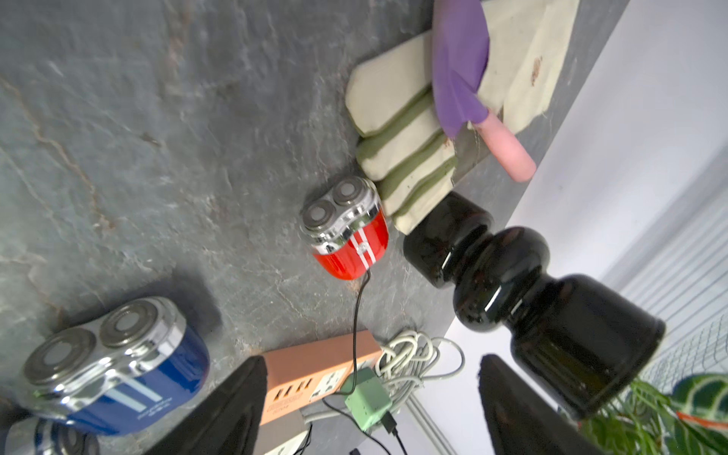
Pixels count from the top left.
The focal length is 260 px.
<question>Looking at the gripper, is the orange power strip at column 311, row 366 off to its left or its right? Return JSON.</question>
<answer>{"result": "left"}</answer>
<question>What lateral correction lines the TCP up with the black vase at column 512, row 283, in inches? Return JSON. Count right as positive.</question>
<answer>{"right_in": 4.5}</answer>
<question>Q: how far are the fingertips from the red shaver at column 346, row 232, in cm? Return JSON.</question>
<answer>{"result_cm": 7.5}</answer>
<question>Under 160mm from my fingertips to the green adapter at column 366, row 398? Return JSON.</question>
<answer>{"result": false}</answer>
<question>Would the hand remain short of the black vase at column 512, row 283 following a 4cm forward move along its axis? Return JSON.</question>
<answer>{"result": true}</answer>
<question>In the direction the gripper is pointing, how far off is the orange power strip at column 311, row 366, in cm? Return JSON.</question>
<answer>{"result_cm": 9.0}</answer>
